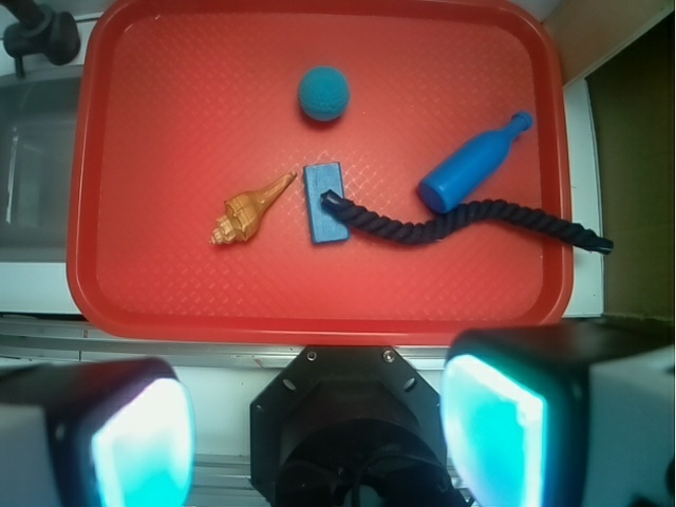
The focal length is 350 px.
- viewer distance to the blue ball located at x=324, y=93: 10.3in
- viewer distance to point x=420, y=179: 11.5in
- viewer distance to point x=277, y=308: 11.2in
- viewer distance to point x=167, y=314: 11.1in
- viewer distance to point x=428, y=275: 11.4in
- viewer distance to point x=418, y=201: 11.5in
